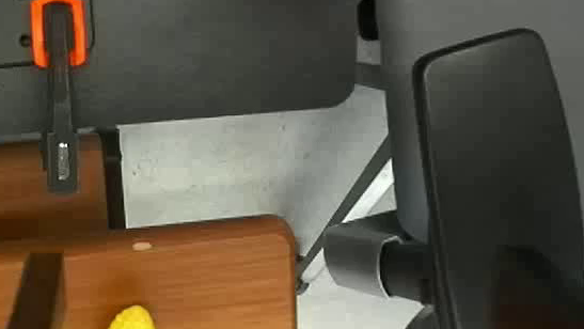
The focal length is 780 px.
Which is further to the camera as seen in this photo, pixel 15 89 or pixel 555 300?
pixel 15 89

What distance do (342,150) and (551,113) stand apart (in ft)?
2.685

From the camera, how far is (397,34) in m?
0.667

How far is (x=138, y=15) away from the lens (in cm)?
45.2

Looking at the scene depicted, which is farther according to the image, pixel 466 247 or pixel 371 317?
pixel 371 317

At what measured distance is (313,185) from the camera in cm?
133.1

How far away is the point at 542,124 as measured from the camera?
1.697 ft

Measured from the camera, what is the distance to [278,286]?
19.40 inches

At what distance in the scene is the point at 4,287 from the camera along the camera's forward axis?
0.441 meters

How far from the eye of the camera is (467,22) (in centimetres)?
66.5

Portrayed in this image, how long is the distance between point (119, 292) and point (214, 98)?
0.429 feet

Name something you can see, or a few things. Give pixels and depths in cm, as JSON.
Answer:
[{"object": "chair", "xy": [498, 225], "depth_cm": 51.6}]

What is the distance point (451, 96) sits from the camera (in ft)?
1.608

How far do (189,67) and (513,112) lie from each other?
19.7cm

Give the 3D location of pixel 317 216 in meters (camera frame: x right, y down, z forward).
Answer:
(0.039, 0.087, 1.344)

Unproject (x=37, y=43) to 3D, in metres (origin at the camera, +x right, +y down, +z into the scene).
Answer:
(-0.143, -0.069, 0.427)

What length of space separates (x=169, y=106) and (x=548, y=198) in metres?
0.245

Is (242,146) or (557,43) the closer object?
(557,43)
